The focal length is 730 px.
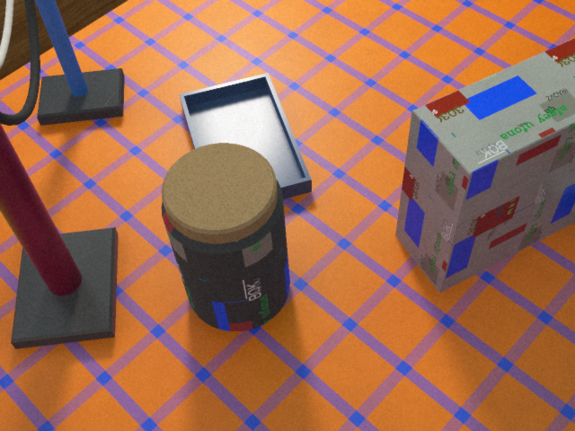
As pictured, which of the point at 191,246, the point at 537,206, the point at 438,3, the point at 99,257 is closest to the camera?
the point at 191,246

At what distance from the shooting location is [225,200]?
0.480 meters

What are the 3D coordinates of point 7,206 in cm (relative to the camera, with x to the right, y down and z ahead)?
(-18.7, -0.6, 48.9)

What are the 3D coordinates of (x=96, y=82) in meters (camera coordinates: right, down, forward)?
(-0.191, -0.133, 0.730)

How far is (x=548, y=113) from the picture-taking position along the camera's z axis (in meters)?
0.491

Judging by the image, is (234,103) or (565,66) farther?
(234,103)

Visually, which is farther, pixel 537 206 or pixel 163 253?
pixel 163 253

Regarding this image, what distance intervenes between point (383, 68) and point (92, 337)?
0.389m

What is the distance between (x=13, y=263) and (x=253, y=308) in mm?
226

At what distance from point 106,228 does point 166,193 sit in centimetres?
16.1

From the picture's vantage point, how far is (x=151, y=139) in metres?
0.702

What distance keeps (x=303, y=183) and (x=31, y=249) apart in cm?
23.5

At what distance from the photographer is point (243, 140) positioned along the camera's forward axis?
0.692 meters

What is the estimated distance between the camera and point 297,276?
0.606 m

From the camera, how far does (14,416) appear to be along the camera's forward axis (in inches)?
21.53

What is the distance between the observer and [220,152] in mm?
505

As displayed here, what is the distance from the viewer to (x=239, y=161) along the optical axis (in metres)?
0.499

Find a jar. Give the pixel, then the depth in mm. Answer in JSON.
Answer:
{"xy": [228, 234], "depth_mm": 470}
